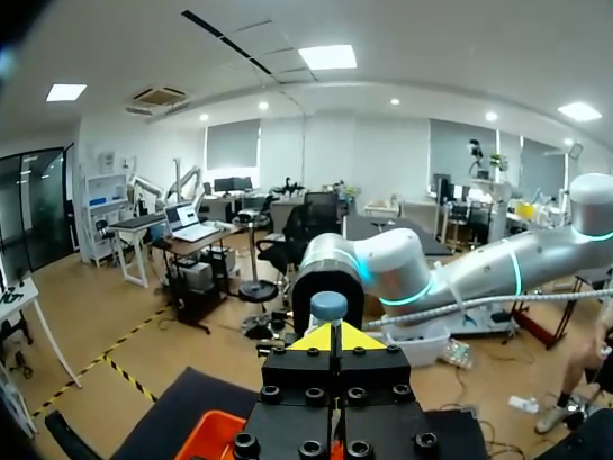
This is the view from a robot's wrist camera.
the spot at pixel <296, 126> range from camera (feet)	16
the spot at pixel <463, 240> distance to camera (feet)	13
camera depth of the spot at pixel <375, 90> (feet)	10
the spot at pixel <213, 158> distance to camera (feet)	18
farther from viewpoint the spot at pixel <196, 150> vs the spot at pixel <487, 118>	spot at pixel <196, 150>
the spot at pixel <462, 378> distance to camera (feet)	4
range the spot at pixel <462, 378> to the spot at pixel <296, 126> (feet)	17
